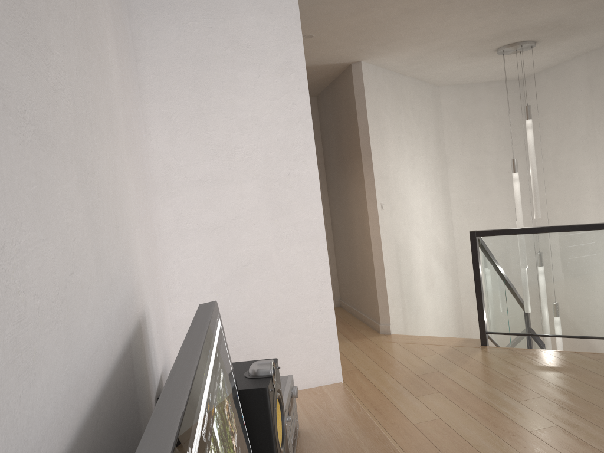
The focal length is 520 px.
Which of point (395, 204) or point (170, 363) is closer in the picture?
point (170, 363)

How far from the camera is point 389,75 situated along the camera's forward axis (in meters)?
5.60

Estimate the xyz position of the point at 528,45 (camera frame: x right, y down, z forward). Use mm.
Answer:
(2222, -1771, 5124)

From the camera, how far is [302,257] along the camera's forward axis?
1.95m

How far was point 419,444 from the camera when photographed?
2959 millimetres

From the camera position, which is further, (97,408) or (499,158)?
(499,158)

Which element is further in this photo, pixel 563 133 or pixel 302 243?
pixel 563 133

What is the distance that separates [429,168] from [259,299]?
4918 millimetres

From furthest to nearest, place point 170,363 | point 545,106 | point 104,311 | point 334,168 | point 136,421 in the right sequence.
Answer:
point 545,106 > point 334,168 > point 170,363 > point 136,421 > point 104,311

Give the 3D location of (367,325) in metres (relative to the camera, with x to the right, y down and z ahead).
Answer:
(0.71, 1.07, 5.66)

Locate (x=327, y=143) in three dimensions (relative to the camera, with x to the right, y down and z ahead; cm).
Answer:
(31, -102, 639)

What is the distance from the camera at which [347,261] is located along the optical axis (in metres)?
6.17

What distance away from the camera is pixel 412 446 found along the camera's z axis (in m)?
2.95

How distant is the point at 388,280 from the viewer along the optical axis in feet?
17.2

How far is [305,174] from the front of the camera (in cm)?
194

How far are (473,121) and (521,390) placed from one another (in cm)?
441

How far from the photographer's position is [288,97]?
1.92 meters

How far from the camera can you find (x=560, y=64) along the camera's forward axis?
640cm

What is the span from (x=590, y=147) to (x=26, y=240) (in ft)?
22.2

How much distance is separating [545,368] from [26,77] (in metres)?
4.10

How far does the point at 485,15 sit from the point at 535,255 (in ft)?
6.36

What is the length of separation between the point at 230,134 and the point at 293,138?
0.23m

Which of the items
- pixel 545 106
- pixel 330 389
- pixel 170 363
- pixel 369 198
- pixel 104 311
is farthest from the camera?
pixel 545 106
